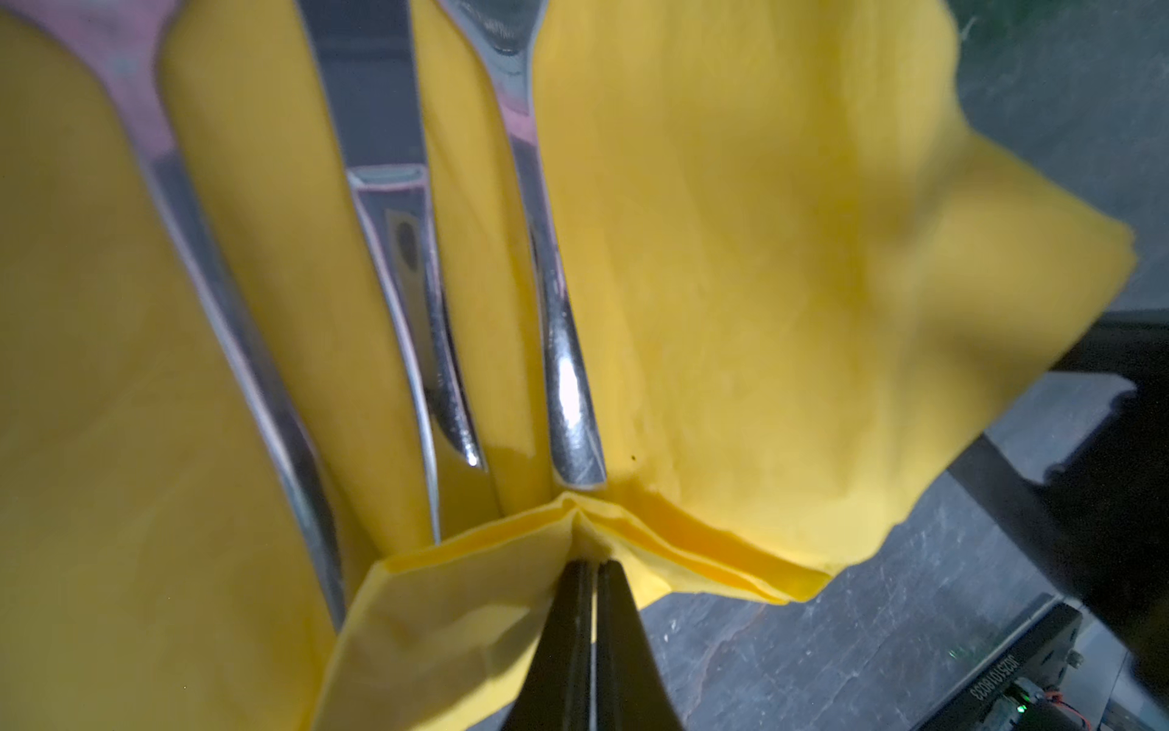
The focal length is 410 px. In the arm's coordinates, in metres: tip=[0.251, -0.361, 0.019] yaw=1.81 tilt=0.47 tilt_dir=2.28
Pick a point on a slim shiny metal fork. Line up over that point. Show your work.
Slim shiny metal fork: at (111, 31)
Where the gripper would land: (573, 568)
Offset right in the picture ≈ -0.061 m
Offset up in the picture ≈ 0.096 m
Picture right, in the arm's axes = (cos(yaw), sin(yaw)) = (cos(1.81), sin(1.81)) = (-0.237, 0.972)
Picture up, in the arm's axes = (-sin(yaw), cos(yaw)) = (-0.972, -0.237)
Move = offset right × picture right + offset up × picture up = -0.061 × (-0.237, 0.972) + 0.096 × (-0.972, -0.237) = (-0.079, -0.082) m
Goal = tip + move = (0.251, -0.361) + (-0.079, -0.082) = (0.172, -0.443) m
Length of the move = √((-0.079)² + (-0.082)²) = 0.114 m
Lined up before the move (within 0.02 m)? 0.114 ≥ 0.02, so no
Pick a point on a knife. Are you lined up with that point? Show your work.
Knife: at (359, 31)
Where the gripper would land: (573, 568)
Offset right in the picture ≈ -0.034 m
Offset up in the picture ≈ 0.101 m
Picture right, in the arm's axes = (cos(yaw), sin(yaw)) = (cos(1.81), sin(1.81)) = (-0.237, 0.972)
Picture up, in the arm's axes = (-sin(yaw), cos(yaw)) = (-0.972, -0.237)
Move = offset right × picture right + offset up × picture up = -0.034 × (-0.237, 0.972) + 0.101 × (-0.972, -0.237) = (-0.090, -0.057) m
Goal = tip + move = (0.251, -0.361) + (-0.090, -0.057) = (0.161, -0.418) m
Length of the move = √((-0.090)² + (-0.057)²) = 0.107 m
Lined up (within 0.02 m)? 0.107 ≥ 0.02, so no
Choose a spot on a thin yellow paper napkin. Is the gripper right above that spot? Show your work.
Thin yellow paper napkin: at (761, 217)
Where the gripper would land: (573, 568)
Offset right in the picture ≈ 0.042 m
Offset up in the picture ≈ 0.078 m
Picture right, in the arm's axes = (cos(yaw), sin(yaw)) = (cos(1.81), sin(1.81)) = (-0.237, 0.972)
Picture up, in the arm's axes = (-sin(yaw), cos(yaw)) = (-0.972, -0.237)
Move = offset right × picture right + offset up × picture up = 0.042 × (-0.237, 0.972) + 0.078 × (-0.972, -0.237) = (-0.086, 0.022) m
Goal = tip + move = (0.251, -0.361) + (-0.086, 0.022) = (0.165, -0.339) m
Length of the move = √((-0.086)² + 0.022²) = 0.089 m
Lined up (within 0.02 m)? 0.089 ≥ 0.02, so no
